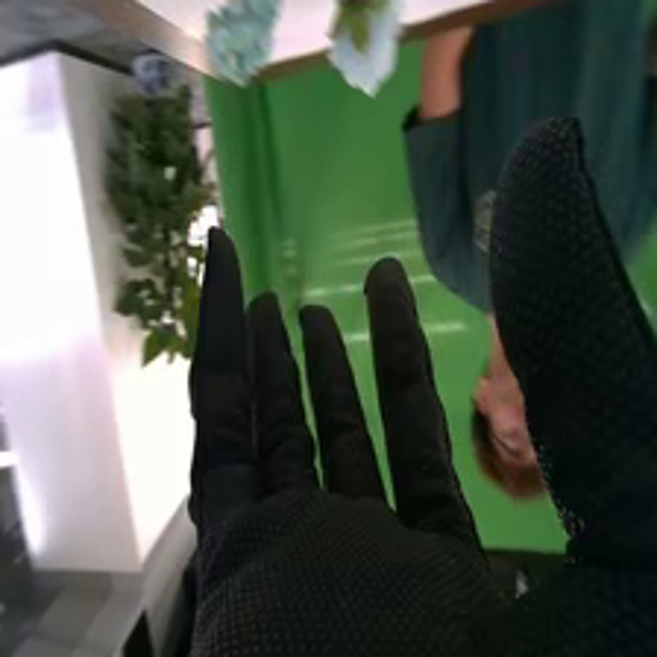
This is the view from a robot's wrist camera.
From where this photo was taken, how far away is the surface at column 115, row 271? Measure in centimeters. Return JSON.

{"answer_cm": 235.0}

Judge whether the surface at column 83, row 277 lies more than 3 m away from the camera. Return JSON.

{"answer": false}

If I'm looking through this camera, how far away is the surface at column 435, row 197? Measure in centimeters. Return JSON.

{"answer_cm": 67.5}

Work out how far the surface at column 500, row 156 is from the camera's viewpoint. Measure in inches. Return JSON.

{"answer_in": 24.0}

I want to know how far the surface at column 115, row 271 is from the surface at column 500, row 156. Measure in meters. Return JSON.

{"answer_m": 2.542}

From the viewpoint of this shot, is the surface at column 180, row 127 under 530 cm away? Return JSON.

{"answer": true}

